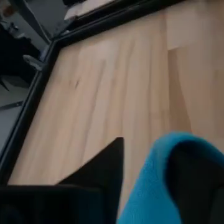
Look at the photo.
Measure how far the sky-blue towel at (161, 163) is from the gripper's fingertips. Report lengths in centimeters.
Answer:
1.0 cm
